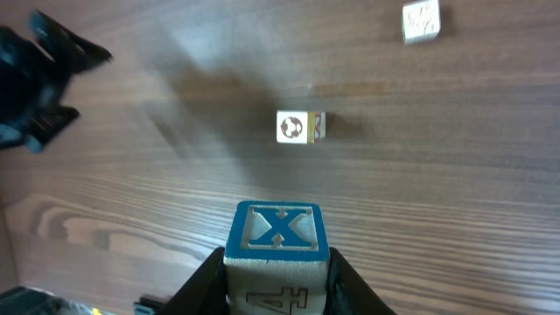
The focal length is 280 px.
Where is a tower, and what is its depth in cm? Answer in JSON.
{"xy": [300, 125], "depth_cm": 26.6}
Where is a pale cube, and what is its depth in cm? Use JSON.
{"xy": [279, 235], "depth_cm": 8.5}
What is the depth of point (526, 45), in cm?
26.7
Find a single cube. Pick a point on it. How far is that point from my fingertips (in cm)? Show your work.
Where the fingertips would meet: at (276, 261), depth ≈ 9.5 cm
Single cube: at (421, 20), depth ≈ 26.7 cm
Ahead = object depth − fingertip depth = 26.7 − 9.5 = 17.2 cm
Right of the fingertips ≈ 13.7 cm
Down from the fingertips ≈ -16.4 cm
Total distance = √(ahead² + right² + down²) = √(17.2² + 13.7² + (-16.4)²) = 27.4 cm
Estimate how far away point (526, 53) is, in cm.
26.8
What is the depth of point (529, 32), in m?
0.265
